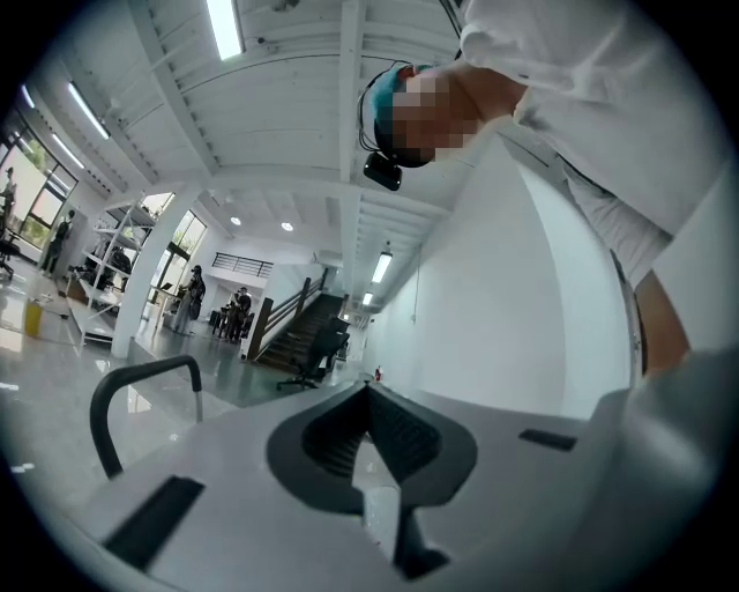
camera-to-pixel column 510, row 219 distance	0.87 m
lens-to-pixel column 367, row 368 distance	4.29 m
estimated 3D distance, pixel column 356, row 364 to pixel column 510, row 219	4.70 m
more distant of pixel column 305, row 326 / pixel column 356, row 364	pixel column 356, row 364
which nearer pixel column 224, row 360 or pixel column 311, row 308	pixel column 224, row 360
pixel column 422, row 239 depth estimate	2.60 m
